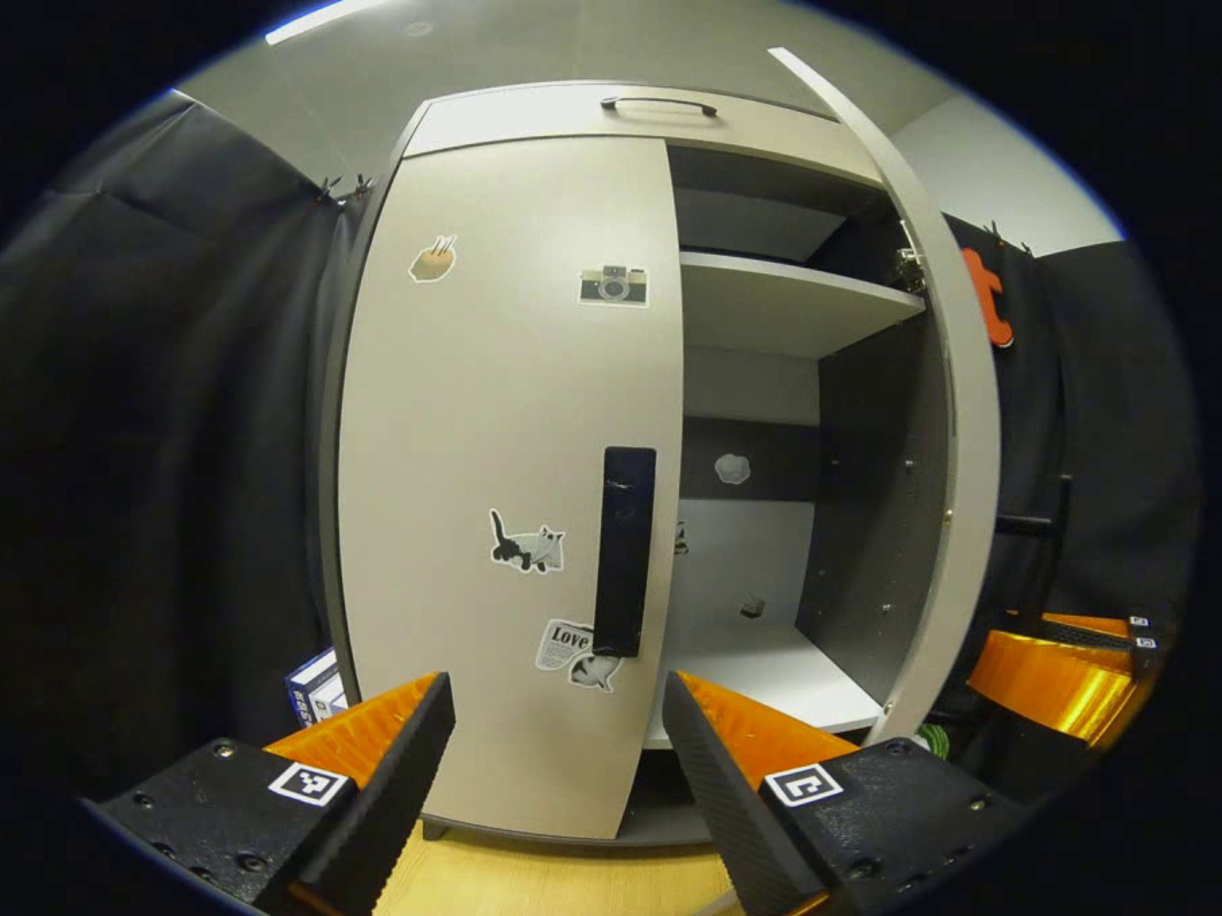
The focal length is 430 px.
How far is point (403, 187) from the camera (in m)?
0.28
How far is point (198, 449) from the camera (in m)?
0.49
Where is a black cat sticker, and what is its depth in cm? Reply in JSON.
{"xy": [528, 550], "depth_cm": 28.4}
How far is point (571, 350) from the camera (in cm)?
26.7
